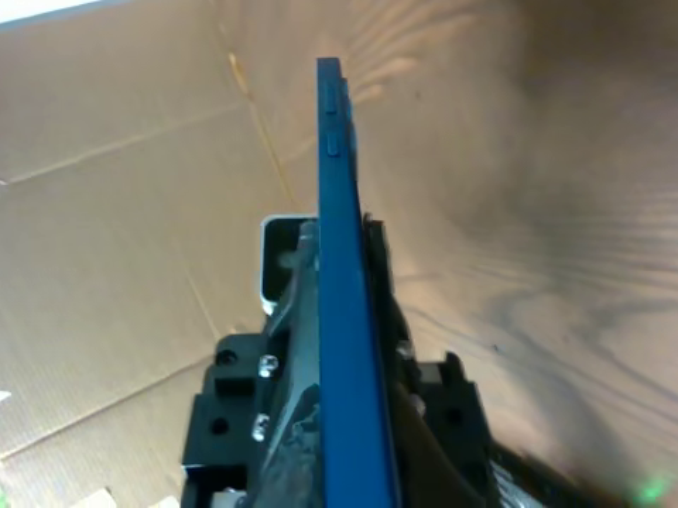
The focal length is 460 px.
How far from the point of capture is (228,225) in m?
0.794

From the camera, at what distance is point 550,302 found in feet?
1.044

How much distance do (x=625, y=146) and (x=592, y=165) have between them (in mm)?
22

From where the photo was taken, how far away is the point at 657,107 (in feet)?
0.651

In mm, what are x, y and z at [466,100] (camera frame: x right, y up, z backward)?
(87, 104, -308)

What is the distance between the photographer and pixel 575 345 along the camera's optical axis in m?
0.312

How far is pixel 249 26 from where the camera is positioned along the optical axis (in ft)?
2.123

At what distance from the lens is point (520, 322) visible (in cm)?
35.9

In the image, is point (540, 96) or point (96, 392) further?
point (96, 392)

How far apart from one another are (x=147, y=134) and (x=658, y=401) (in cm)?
74.4

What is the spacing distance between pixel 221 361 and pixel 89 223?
25.88 inches

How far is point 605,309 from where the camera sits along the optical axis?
0.898 ft

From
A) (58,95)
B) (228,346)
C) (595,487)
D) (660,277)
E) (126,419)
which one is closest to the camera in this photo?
(228,346)

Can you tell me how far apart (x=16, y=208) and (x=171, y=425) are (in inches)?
16.78

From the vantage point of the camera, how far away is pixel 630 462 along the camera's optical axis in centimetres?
31.0

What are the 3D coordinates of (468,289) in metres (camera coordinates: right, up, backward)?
(0.116, -0.032, -0.410)

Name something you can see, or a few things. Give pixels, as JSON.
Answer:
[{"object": "phone", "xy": [353, 282]}]

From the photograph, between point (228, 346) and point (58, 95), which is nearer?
point (228, 346)
